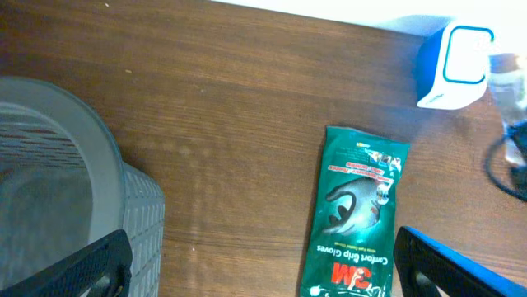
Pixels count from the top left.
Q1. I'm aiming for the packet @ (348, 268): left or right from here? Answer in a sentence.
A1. To line up with the packet @ (348, 268), the gripper must shift right.

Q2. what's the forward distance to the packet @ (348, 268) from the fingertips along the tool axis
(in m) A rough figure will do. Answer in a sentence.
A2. Along the tool axis, the packet @ (348, 268) sits beyond the tool tip by 0.22 m.

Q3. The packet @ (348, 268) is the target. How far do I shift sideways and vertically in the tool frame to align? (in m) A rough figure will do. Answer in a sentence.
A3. The in-plane displacement from the gripper axis to the packet @ (348, 268) amounts to 0.13 m to the right and 0.27 m down.

